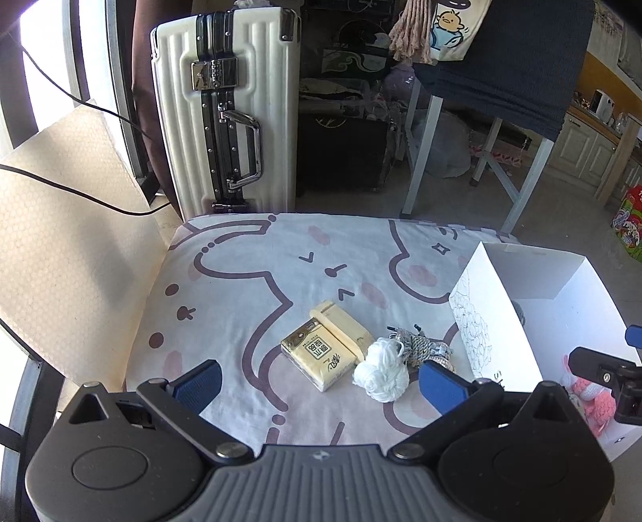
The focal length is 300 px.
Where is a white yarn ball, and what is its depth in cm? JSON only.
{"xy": [384, 378], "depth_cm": 30.4}
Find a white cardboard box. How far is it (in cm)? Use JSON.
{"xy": [569, 310], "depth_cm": 40.9}
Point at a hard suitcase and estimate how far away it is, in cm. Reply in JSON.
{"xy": [226, 71], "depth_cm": 33.9}
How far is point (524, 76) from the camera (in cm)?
42.4
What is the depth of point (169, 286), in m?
0.423
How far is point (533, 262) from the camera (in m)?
0.378
